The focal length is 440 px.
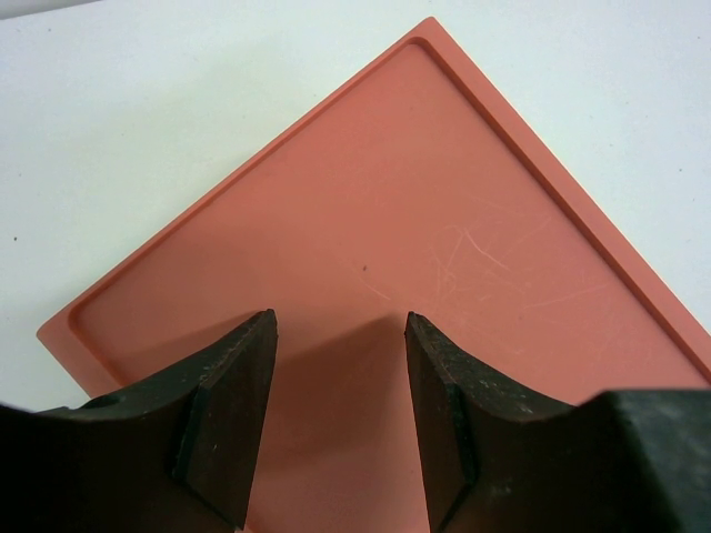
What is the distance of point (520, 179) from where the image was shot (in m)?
0.169

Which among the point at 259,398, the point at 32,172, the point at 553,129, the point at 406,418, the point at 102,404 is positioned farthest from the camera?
the point at 553,129

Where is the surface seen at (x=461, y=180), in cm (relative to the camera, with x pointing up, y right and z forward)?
(3.3, 3.9, 16.6)

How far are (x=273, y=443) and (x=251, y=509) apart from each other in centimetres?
2.3

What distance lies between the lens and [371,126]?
0.163 meters

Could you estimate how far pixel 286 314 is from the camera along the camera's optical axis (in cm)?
15.4

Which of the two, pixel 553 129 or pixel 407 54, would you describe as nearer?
pixel 407 54

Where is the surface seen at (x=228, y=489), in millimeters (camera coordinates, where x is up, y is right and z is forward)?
(-52, -31, 101)

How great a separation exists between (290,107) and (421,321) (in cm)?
22.3

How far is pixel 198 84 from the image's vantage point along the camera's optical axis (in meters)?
0.299

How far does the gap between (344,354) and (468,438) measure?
9.0 cm

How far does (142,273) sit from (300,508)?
9.8 centimetres

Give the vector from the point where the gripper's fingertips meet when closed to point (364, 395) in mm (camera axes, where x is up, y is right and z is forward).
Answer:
(-27, 9, 6)

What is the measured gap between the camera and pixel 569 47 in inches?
12.94

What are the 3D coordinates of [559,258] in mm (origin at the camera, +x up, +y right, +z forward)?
(3, 78, 169)

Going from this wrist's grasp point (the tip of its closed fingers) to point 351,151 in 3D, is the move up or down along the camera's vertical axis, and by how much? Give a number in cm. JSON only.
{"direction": "up", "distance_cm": 6.1}

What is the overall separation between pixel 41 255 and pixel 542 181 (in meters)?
0.300

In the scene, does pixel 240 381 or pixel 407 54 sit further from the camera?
pixel 407 54

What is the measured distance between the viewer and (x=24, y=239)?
0.279 m

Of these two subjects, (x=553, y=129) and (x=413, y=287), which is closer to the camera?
(x=413, y=287)

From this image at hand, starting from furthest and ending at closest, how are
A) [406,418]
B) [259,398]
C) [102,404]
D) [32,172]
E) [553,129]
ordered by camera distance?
[553,129], [32,172], [406,418], [259,398], [102,404]

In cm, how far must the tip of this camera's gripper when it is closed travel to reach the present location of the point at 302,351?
1.8

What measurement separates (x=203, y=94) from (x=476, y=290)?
0.786 ft

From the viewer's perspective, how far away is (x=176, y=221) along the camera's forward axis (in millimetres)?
150

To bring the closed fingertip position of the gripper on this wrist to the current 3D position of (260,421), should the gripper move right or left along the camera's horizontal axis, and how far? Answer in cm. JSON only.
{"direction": "left", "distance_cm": 2.4}

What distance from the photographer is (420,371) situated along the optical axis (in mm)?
121

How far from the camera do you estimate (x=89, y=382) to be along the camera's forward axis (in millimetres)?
143
